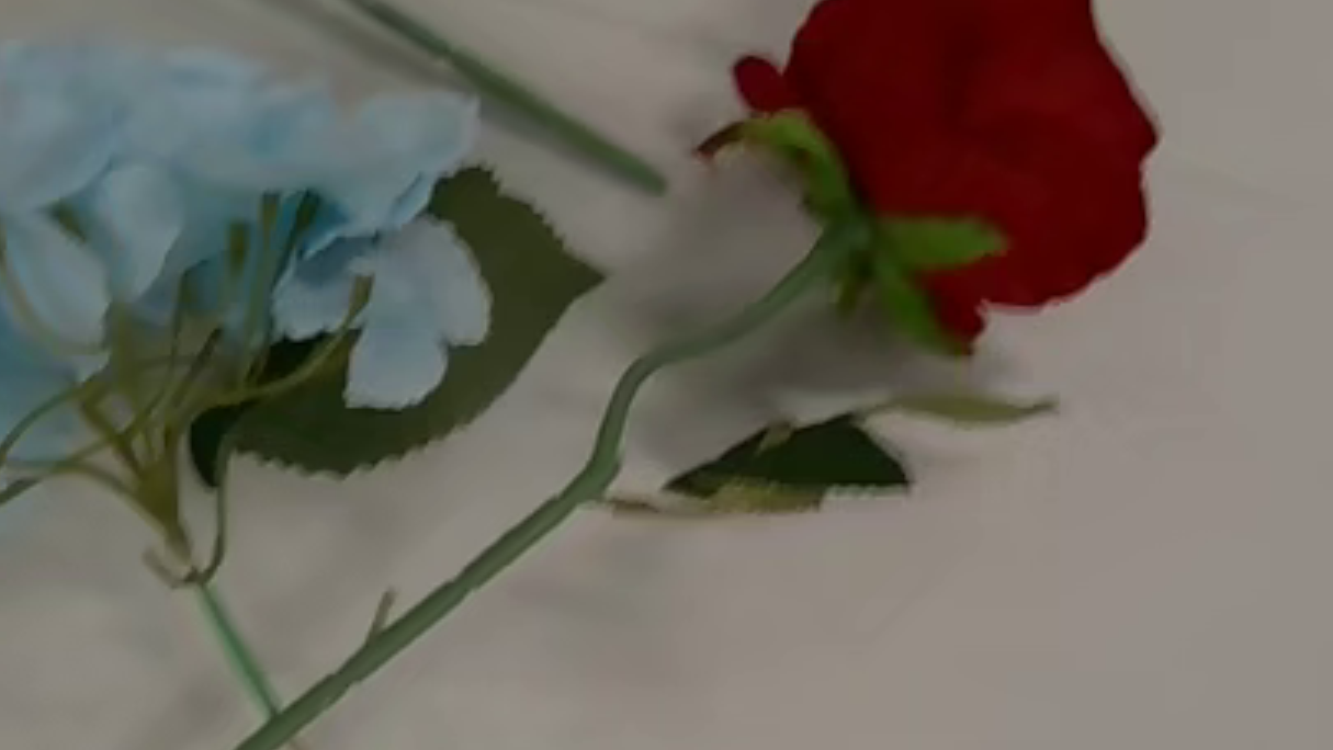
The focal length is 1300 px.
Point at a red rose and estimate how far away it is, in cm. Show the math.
Location: (1005, 90)
Opposite edges: (871, 206), (1099, 38)
Size in the image = √((1099 − 871)² + (206 − 38)²) = 283 px
Actual size ≈ 6.1 cm
Depth = focal length × actual size ÷ size in the image = 1300 × 6.1 ÷ 283 = 28.0 cm
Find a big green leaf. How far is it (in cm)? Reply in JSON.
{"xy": [528, 274], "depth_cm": 32.0}
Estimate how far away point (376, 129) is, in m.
0.253
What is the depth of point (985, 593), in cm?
34.0
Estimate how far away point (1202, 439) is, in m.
0.346
